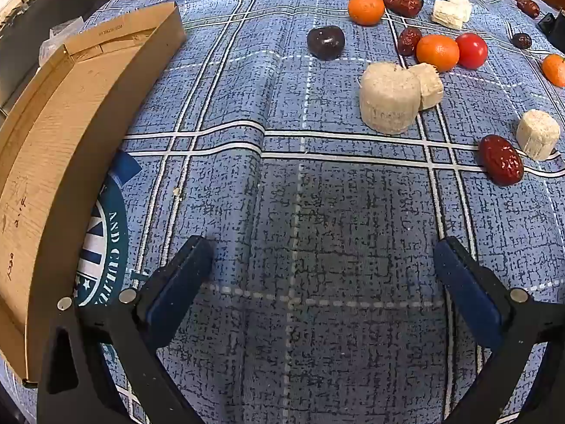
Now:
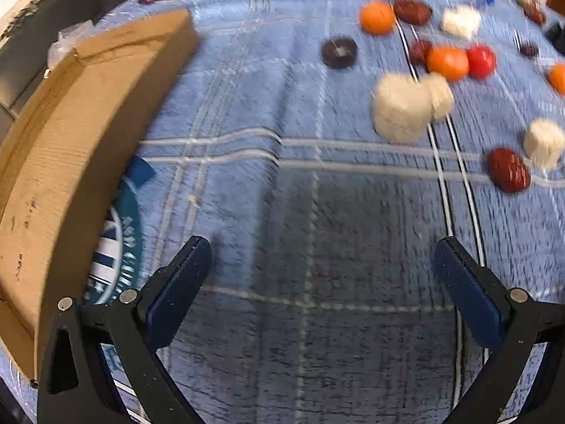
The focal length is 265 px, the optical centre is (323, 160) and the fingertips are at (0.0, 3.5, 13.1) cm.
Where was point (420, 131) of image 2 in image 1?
[409, 121]
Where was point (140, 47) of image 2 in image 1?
[128, 42]
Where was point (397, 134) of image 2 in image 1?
[384, 123]
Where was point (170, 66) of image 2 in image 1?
[157, 60]
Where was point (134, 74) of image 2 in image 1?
[121, 69]
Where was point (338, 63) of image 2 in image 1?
[325, 53]
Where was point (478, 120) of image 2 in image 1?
[469, 110]
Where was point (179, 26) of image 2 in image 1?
[166, 19]
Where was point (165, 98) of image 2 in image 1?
[151, 92]
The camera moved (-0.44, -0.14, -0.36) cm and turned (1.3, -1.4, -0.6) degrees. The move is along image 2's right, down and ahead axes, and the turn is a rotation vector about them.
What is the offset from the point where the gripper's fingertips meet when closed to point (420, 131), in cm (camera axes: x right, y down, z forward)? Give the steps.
Same point in image 1: (409, 121)
Lens distortion: small
Without the rotation = (409, 121) rotated by (-1.3, 1.4, 0.6) degrees = (416, 128)
Disparity in x = 416 − 420 = -4 px, too small to triangulate
Estimated depth ≈ 14.1 cm
Right of the camera ≈ 5.4 cm
Down from the camera ≈ -1.6 cm
Offset = (right, down, depth) − fingertips = (5.4, -1.6, 14.1) − (0.0, 3.5, 13.1) = (5.4, -5.1, 1.0) cm
Between the fingers? no
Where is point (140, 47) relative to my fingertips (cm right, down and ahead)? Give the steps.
Same point in image 1: (128, 42)
Lens distortion: too large to triangulate
Estimated depth ≈ 21.6 cm
Right of the camera ≈ -19.7 cm
Down from the camera ≈ -12.1 cm
Offset = (right, down, depth) − fingertips = (-19.7, -12.1, 21.6) − (0.0, 3.5, 13.1) = (-19.7, -15.6, 8.5) cm
Between the fingers? no
